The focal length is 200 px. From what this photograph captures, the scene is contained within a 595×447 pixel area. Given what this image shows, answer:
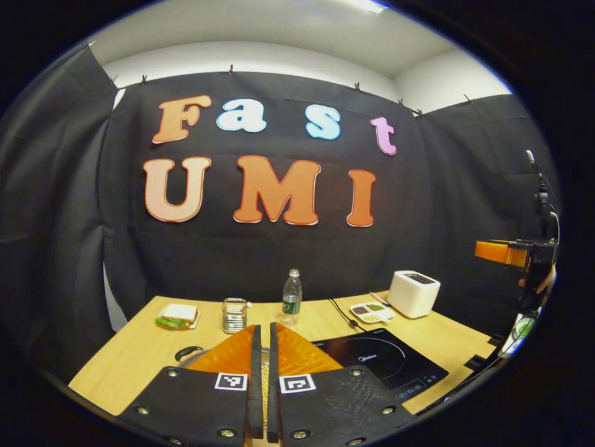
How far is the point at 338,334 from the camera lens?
1.815 ft

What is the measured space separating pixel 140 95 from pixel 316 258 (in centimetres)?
133.5

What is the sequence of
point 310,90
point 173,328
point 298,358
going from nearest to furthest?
1. point 298,358
2. point 173,328
3. point 310,90

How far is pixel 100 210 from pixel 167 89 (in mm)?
770

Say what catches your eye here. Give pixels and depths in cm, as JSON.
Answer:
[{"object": "wooden table", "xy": [141, 354], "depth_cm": 27.4}]

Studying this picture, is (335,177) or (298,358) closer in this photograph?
(298,358)

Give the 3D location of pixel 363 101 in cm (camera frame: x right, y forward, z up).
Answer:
(42.0, 89.8, 78.7)

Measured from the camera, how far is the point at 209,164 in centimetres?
74.6

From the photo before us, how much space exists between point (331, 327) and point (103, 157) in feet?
4.244

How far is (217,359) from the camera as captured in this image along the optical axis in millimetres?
79

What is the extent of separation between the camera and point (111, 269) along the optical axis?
1.893ft

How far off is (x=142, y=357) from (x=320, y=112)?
1.287m

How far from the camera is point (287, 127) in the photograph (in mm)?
833

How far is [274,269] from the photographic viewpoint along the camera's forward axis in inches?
34.60

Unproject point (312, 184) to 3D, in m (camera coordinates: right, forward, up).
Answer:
(0.069, 0.883, 0.198)

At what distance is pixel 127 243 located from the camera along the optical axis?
2.177 feet

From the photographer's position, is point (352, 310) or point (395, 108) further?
point (395, 108)

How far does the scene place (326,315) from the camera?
0.687 m
